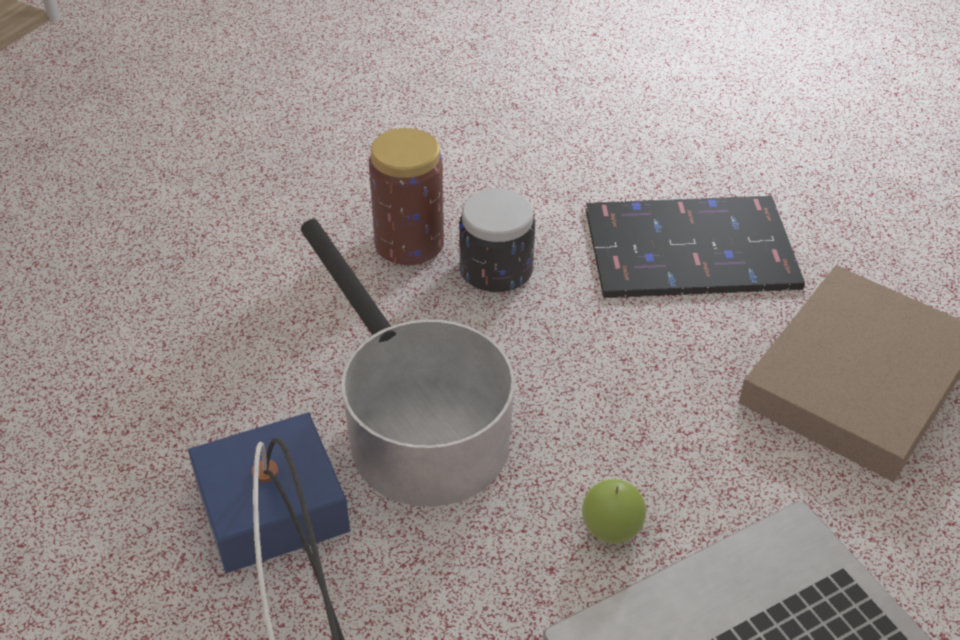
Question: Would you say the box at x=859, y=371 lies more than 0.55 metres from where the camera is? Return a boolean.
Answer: True

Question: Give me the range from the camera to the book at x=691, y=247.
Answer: 1.45 metres

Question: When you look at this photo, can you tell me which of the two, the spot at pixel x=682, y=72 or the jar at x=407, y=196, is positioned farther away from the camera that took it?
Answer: The spot at pixel x=682, y=72

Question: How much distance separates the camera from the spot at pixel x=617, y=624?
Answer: 1.08 metres

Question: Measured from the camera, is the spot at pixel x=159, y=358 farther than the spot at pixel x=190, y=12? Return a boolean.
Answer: False

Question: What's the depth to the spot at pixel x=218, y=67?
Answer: 1.74 metres

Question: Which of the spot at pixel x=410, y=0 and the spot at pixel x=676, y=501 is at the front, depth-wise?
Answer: The spot at pixel x=676, y=501

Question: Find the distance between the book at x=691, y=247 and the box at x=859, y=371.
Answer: 0.27 metres

